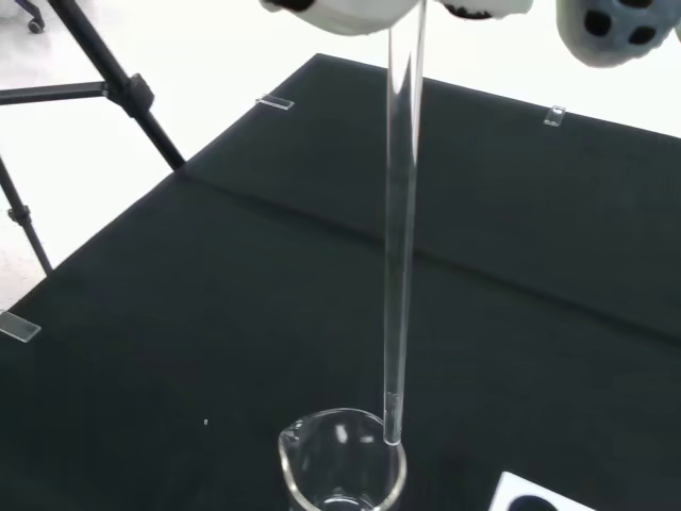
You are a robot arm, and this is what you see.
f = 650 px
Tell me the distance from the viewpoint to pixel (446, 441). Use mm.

477 mm

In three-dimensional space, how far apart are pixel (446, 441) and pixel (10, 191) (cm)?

92.6 cm

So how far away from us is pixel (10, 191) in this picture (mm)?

1104 mm

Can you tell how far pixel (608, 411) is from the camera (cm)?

49.8 cm

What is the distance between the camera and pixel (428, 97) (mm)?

848 mm

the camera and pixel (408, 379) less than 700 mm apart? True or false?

True

